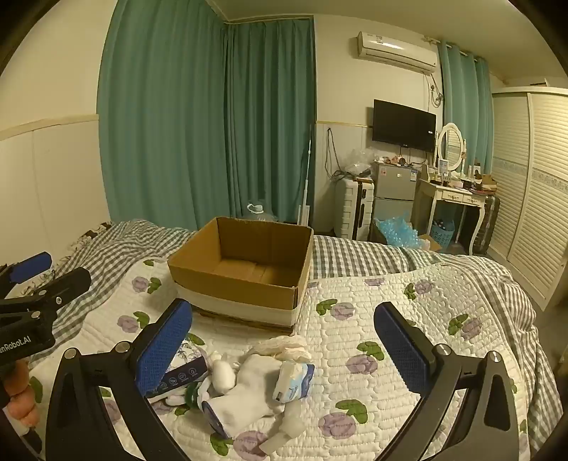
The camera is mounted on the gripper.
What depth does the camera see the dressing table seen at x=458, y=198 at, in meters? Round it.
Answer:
1.58
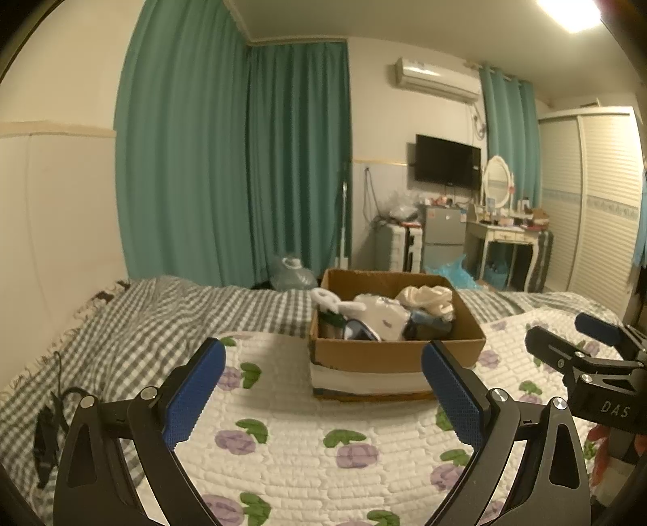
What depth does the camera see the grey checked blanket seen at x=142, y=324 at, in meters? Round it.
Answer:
0.31
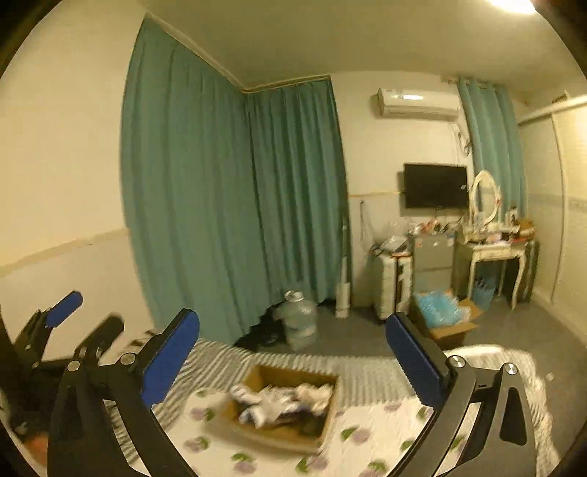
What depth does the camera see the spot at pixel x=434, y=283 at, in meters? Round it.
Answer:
1.68
